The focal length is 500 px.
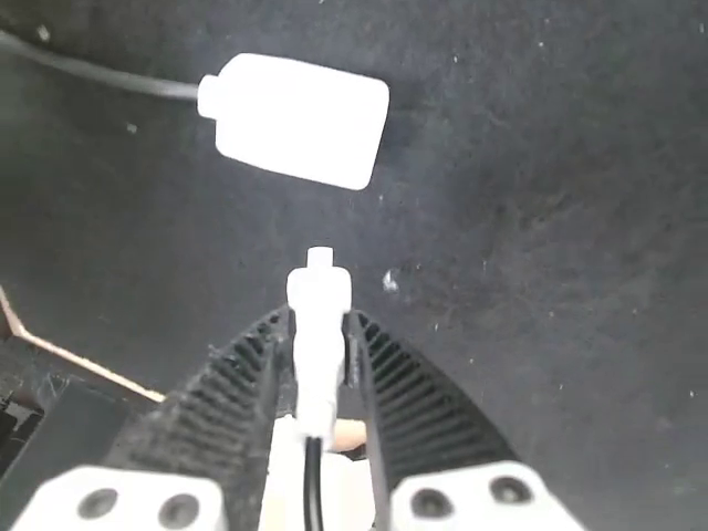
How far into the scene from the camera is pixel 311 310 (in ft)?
0.421

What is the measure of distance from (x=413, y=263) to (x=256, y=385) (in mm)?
107

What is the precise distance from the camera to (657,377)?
222 millimetres

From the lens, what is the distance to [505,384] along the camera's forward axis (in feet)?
0.761

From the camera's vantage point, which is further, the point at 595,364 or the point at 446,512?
the point at 595,364

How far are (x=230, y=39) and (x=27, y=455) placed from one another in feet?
0.662

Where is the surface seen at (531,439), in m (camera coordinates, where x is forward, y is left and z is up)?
(0.255, -0.093, -0.092)

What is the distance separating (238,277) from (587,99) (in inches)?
5.55

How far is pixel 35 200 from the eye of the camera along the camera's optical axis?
7.51 inches

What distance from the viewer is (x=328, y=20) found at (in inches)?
5.78

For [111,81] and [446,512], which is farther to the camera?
[111,81]

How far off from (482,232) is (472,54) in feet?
0.208

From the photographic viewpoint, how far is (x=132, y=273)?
20.9 centimetres

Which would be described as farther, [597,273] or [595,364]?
[595,364]

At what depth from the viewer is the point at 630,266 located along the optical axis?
189mm

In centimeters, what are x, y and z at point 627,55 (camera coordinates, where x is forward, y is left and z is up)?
(14.7, -8.2, 5.9)

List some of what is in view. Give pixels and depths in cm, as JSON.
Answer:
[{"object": "small white plug", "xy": [319, 290], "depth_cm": 13.0}, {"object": "white outlet socket", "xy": [300, 121], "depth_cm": 14.3}]

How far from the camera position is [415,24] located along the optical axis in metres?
0.146
